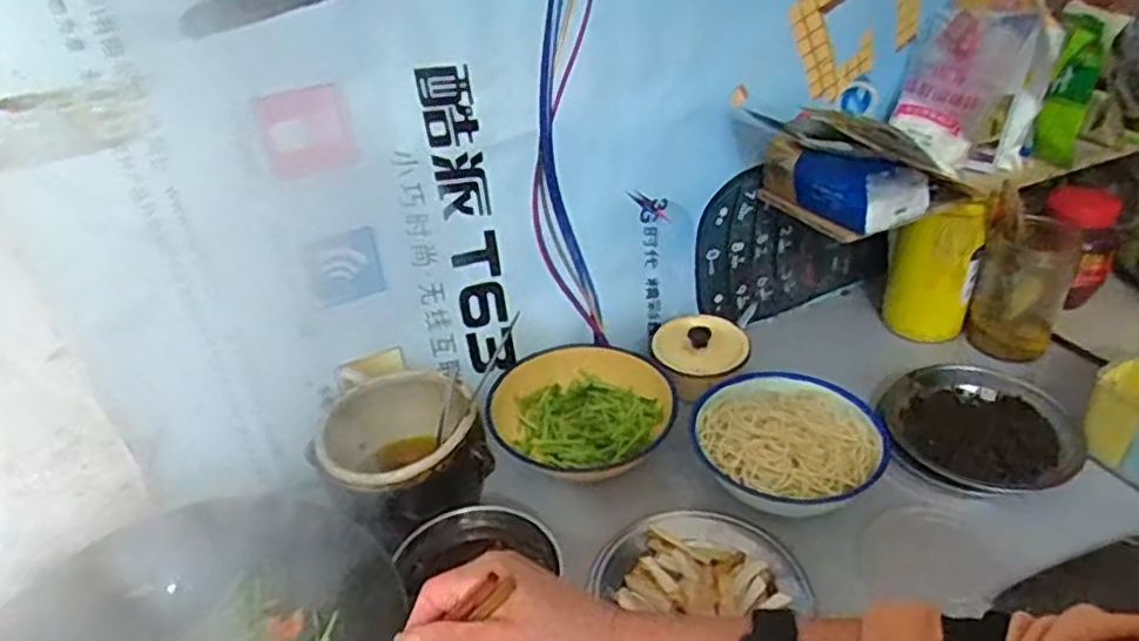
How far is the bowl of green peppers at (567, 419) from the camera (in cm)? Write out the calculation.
Edge pixels: (483, 412), (677, 410)
True size ≈ 20.2 cm
Size in pixels = √((677 - 483)² + (412 - 410)²) = 194 px
Focal length ≈ 770 px
Distance = focal length × true size / size in pixels = 770 × 20.2 / 194 = 80.2 cm
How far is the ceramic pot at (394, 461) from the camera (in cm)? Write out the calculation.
Edge pixels: (327, 492), (478, 408)
True size ≈ 16.0 cm
Size in pixels = √((478 - 327)² + (492 - 408)²) = 173 px
Distance = focal length × true size / size in pixels = 770 × 16.0 / 173 = 71.2 cm
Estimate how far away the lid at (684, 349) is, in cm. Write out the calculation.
Edge pixels: (649, 345), (750, 345)
True size ≈ 11.5 cm
Size in pixels = 750 - 649 = 101 px
Distance = focal length × true size / size in pixels = 770 × 11.5 / 101 = 87.7 cm
